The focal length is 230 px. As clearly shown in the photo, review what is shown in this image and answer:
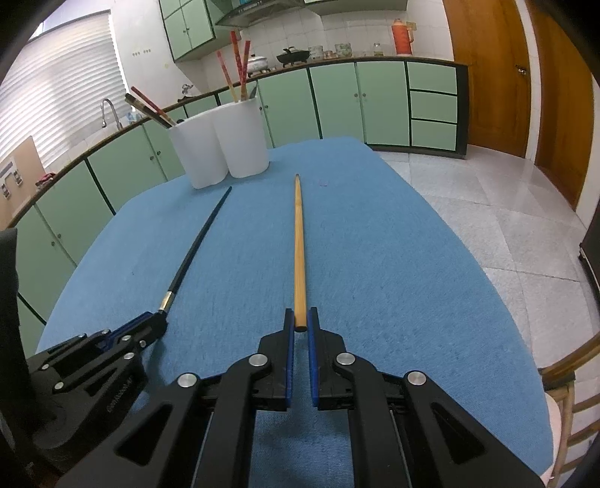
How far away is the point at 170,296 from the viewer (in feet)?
0.593

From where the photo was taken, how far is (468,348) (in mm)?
103

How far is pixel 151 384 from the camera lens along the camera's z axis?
0.122m

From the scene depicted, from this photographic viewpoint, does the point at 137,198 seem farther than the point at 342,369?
Yes

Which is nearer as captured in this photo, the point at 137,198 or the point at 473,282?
the point at 473,282

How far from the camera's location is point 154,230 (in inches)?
11.54

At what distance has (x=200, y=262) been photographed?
0.697ft

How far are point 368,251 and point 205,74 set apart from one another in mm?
3119

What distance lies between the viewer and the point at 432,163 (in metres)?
1.364

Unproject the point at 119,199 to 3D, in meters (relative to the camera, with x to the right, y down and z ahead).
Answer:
(-1.185, -0.371, 1.137)

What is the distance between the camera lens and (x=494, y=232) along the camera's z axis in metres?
0.800

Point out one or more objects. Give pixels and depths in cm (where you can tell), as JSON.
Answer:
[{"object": "white holder", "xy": [221, 149], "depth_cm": 32.5}, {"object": "wooden chair", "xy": [570, 413]}, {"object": "light wooden chopstick", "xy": [299, 255], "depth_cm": 17.5}, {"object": "tiled floor", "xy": [487, 207], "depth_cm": 93.1}]

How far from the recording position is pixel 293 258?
19.1 centimetres

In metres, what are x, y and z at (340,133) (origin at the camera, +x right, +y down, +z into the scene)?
(0.324, -0.988, 1.656)

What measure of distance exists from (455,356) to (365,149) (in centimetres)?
34.7

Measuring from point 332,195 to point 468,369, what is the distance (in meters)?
0.217

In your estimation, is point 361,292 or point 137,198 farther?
point 137,198

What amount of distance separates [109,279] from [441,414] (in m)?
0.353
